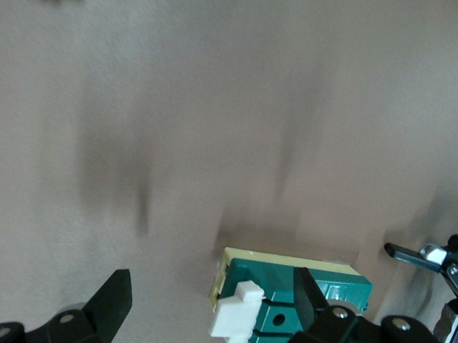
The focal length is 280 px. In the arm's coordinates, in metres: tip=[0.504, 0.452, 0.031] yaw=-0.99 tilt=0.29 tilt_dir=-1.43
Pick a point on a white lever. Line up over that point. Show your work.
White lever: at (240, 312)
Going straight down, the gripper lands at: (202, 246)
Error right in the picture ≈ 0.013 m
Error up in the picture ≈ -0.022 m
Picture right, in the arm's axes = (cos(yaw), sin(yaw)) = (cos(-0.99), sin(-0.99)) = (0.549, -0.836)
Picture up, in the arm's axes = (-sin(yaw), cos(yaw)) = (0.836, 0.549)
Move = error right × picture right + error up × picture up = 0.013 × (0.549, -0.836) + (-0.022) × (0.836, 0.549) = (-0.011, -0.023) m
New position = tip + move = (0.504, 0.452) + (-0.011, -0.023) = (0.493, 0.429) m
Length of the move = √((-0.011)² + (-0.023)²) = 0.025 m
Lined up before the move (within 0.02 m)? 0.025 ≥ 0.02, so no
